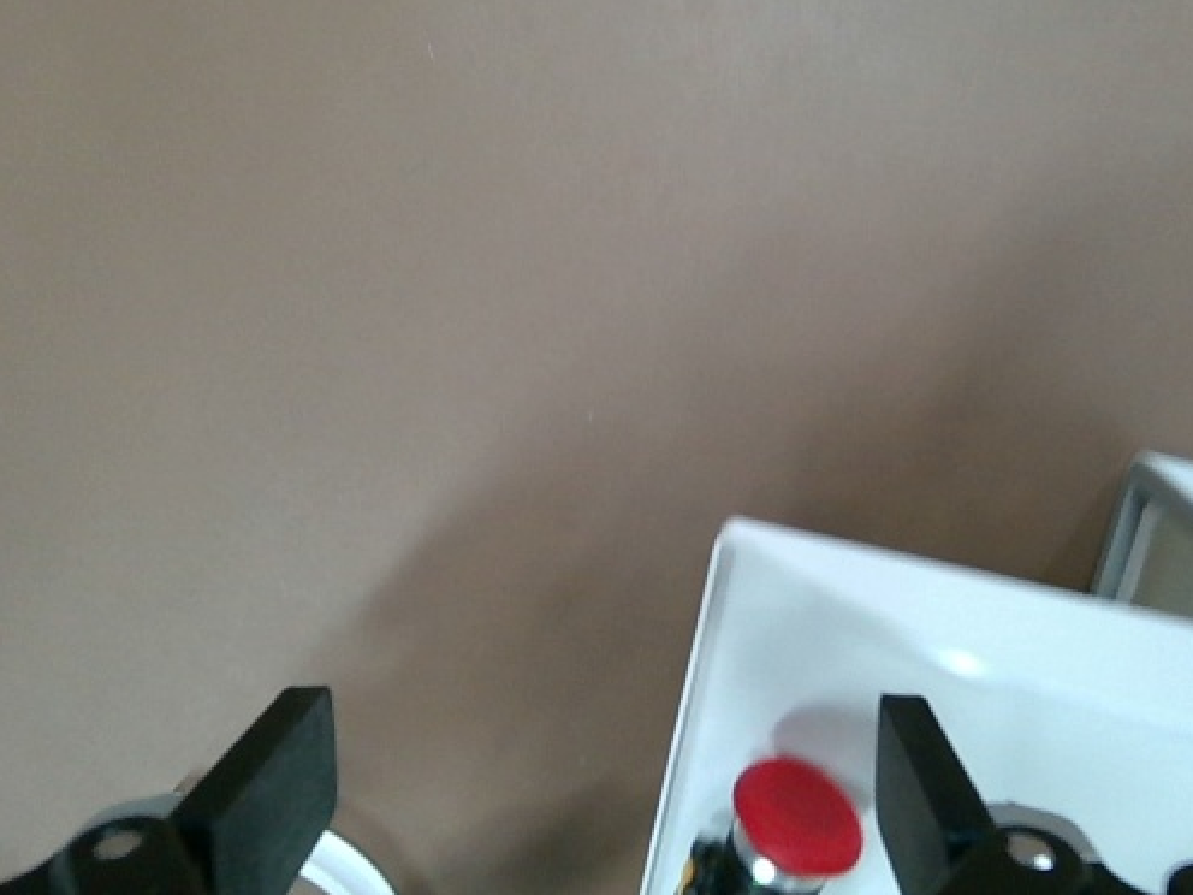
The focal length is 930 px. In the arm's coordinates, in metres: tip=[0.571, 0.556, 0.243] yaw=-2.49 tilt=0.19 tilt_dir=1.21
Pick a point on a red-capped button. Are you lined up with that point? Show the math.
Red-capped button: at (799, 819)
Going straight down, the gripper lands at: (737, 393)
Error right in the picture ~ 0.032 m
Error up in the picture ~ -0.080 m
Picture right, in the arm's axes = (cos(yaw), sin(yaw)) = (cos(-2.49), sin(-2.49)) = (-0.795, -0.606)
Picture up, in the arm's axes = (-sin(yaw), cos(yaw)) = (0.606, -0.795)
Move = error right * picture right + error up * picture up = 0.032 * (-0.795, -0.606) + (-0.080) * (0.606, -0.795) = (-0.074, 0.044) m
New position = tip + move = (0.571, 0.556) + (-0.074, 0.044) = (0.497, 0.600) m
Length of the move = sqrt((-0.074)**2 + 0.044**2) = 0.086 m
Lined up (within 0.02 m)? 0.086 >= 0.02, so no
